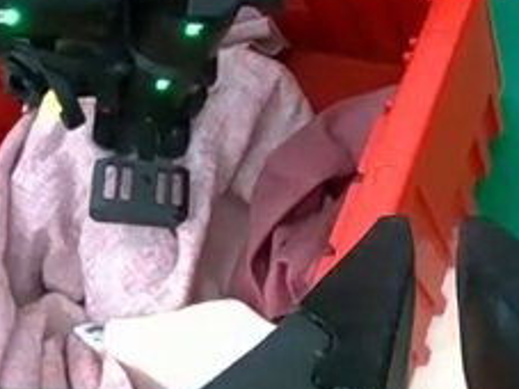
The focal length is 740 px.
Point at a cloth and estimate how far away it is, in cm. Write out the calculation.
Location: (307, 175)
Opposite edges: (254, 306), (339, 104)
Apparent size = sqrt((339 - 254)**2 + (306 - 104)**2) = 219 px
Actual size ~ 12.9 cm
Distance = focal length * actual size / apparent size = 740 * 12.9 / 219 = 43.6 cm
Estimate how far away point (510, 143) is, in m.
0.51
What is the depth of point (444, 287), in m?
0.45
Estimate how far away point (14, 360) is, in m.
0.41
